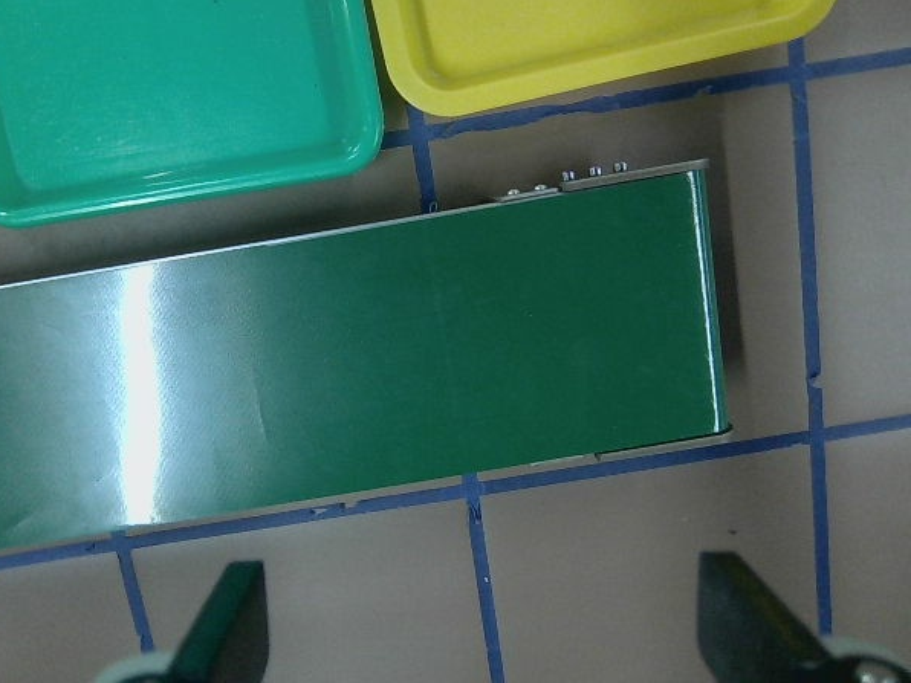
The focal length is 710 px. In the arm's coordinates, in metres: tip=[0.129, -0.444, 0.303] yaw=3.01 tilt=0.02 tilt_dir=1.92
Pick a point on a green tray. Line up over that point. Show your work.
Green tray: at (110, 78)
Where the gripper would land: (444, 367)
Offset right in the picture ≈ -0.197 m
Offset up in the picture ≈ 0.172 m
Picture right, in the arm's axes = (cos(yaw), sin(yaw)) = (cos(3.01), sin(3.01)) = (-0.991, 0.131)
Picture up, in the arm's axes = (-sin(yaw), cos(yaw)) = (-0.131, -0.991)
Move = offset right × picture right + offset up × picture up = -0.197 × (-0.991, 0.131) + 0.172 × (-0.131, -0.991) = (0.173, -0.196) m
New position = tip + move = (0.129, -0.444) + (0.173, -0.196) = (0.302, -0.640) m
Distance to move = √(0.173² + (-0.196)²) = 0.261 m
Lined up to begin with (within 0.02 m)? 0.261 ≥ 0.02, so no
